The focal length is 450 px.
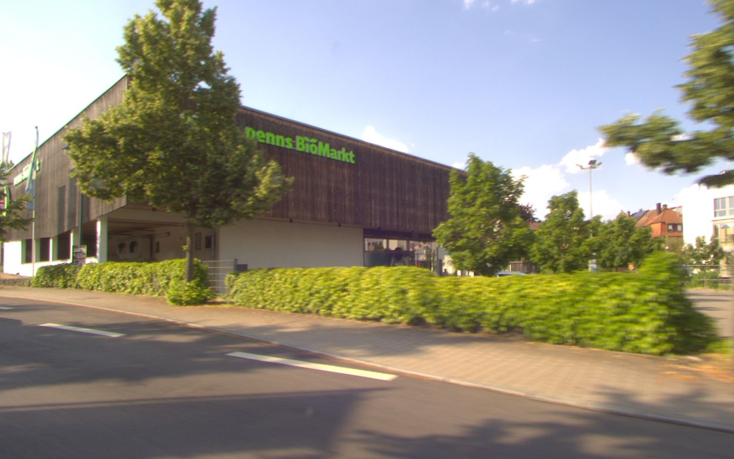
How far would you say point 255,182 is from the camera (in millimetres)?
11877

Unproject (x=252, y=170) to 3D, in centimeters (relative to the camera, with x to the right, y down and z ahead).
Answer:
(-297, -148, 1188)

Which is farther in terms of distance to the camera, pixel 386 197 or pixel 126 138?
pixel 386 197

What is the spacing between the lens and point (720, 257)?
154ft

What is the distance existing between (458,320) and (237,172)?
23.2ft

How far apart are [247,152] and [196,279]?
4640mm

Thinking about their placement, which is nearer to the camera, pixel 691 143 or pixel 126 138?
pixel 691 143

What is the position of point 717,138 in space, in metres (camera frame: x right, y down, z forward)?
(4.45, -1.11, 5.69)

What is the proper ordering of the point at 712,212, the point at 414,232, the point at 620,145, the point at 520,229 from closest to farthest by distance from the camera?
the point at 620,145 < the point at 520,229 < the point at 414,232 < the point at 712,212

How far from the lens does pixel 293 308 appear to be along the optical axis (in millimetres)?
11019

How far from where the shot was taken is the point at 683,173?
578cm

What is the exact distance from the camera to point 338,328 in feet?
29.1

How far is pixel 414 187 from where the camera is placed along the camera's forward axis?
3407 centimetres

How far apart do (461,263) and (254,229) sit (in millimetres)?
14705

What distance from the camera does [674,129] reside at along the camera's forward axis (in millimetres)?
5531

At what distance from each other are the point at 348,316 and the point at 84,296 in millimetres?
11562

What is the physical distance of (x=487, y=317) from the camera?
7649 millimetres

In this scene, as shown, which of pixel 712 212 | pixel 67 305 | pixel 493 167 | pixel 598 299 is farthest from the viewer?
pixel 712 212

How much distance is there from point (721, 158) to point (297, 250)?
26.8 m

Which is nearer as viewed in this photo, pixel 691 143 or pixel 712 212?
pixel 691 143

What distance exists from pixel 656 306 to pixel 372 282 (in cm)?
508

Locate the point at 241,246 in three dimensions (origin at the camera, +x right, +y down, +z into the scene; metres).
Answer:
(-7.62, 0.97, 27.64)

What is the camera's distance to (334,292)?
10.1 meters
